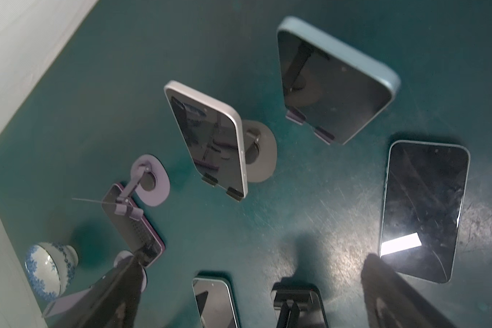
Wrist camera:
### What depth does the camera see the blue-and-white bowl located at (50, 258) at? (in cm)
Roughly 50.5 centimeters.

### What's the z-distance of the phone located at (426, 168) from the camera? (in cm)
Maybe 26.4 centimeters.

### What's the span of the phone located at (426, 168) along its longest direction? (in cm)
Best guess, 14.7 centimeters.

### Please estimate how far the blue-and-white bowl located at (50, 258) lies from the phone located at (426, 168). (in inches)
Close to 26.9 inches.

